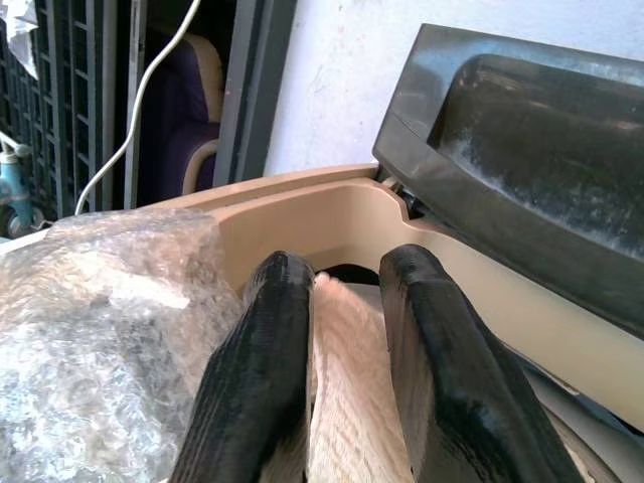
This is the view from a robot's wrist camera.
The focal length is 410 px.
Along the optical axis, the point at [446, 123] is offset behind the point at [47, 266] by 0.201 meters.
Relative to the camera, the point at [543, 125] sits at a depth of 0.331 meters.
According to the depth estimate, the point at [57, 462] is 0.122 meters from the camera.
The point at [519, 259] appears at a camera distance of 0.353 meters.
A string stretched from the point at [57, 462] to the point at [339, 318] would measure 0.099 meters.
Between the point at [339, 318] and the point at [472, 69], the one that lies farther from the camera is the point at [472, 69].
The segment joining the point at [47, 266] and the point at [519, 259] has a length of 0.339 meters.
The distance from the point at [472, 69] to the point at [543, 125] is 0.079 meters.
